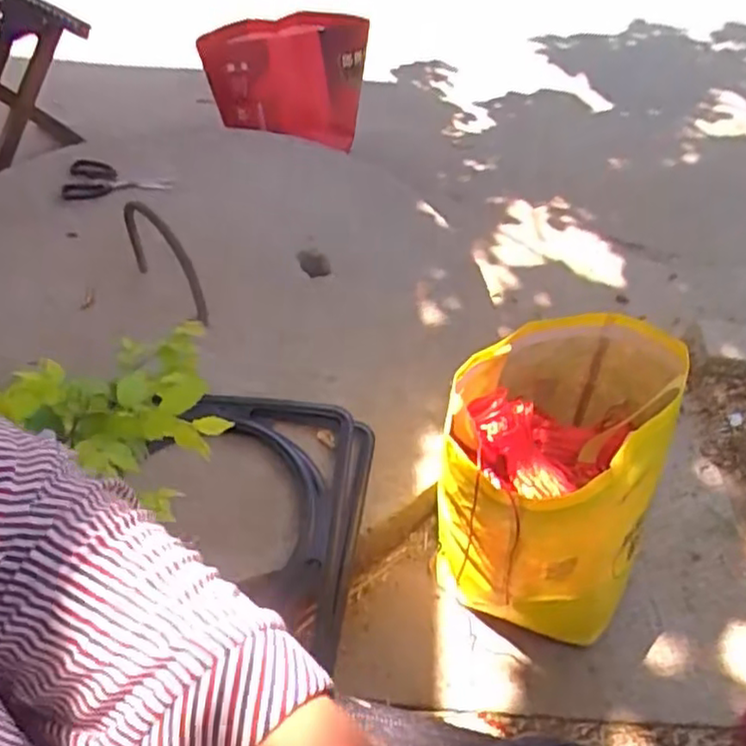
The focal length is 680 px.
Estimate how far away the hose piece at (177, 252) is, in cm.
100.4
